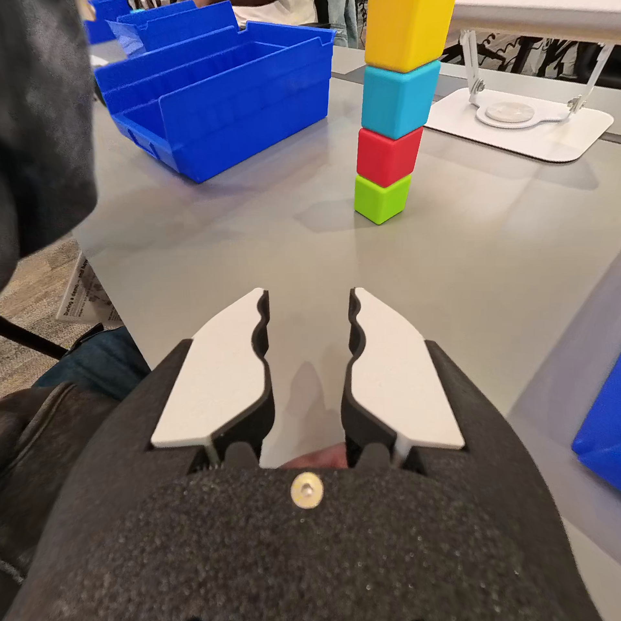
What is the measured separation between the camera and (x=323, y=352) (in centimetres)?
20.8

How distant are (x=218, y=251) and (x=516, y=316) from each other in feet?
0.94

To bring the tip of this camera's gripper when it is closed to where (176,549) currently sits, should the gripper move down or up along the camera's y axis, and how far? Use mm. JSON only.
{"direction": "down", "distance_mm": 48}

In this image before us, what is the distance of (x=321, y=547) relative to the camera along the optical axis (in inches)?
1.67

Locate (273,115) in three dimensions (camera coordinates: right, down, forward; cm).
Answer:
(-5.5, -28.5, 38.0)

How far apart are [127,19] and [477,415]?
1230 millimetres

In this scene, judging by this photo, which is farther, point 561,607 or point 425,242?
point 425,242

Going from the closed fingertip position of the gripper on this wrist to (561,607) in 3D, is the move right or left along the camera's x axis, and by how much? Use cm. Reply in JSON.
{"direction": "right", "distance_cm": 3.9}

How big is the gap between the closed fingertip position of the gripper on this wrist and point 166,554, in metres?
0.12

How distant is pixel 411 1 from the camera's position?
0.513ft

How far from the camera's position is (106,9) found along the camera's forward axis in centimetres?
103.7

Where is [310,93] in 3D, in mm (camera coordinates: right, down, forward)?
(-1, -333, 401)

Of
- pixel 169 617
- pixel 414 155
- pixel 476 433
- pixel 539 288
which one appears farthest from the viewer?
pixel 414 155

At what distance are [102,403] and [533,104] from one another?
0.73 m

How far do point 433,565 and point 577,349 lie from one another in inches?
9.12

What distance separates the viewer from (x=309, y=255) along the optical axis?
0.886ft

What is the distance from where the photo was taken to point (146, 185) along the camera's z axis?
14.90 inches

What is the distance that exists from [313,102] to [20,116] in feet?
1.20

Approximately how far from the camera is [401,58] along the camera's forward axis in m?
0.18

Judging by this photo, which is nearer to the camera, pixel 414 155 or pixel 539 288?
pixel 539 288

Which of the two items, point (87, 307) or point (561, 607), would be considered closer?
point (561, 607)

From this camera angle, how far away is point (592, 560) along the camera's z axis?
0.430ft

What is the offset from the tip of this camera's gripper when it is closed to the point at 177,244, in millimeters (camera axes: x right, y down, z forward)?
(-151, -67, 155)

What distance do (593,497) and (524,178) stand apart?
1.056ft

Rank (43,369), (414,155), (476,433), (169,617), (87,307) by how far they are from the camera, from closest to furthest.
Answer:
(169,617)
(476,433)
(414,155)
(87,307)
(43,369)

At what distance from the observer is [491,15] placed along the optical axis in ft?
0.88

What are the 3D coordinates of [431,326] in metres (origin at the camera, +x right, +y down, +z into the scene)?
(0.099, 0.013, 0.212)
